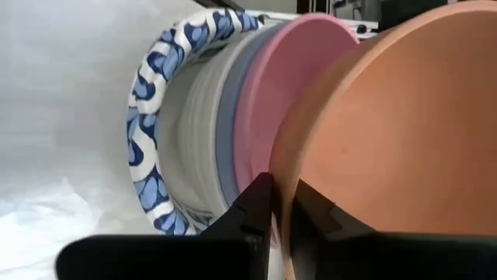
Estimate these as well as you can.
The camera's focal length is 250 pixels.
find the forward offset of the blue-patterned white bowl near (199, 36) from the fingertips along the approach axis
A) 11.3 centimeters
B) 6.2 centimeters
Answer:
B
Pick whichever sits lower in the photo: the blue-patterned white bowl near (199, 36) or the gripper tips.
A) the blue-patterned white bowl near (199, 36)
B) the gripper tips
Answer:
B
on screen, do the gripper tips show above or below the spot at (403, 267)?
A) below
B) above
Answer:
B
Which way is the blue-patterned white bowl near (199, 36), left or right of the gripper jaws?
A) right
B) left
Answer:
B
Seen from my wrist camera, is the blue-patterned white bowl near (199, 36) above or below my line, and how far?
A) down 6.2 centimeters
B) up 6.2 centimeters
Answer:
B
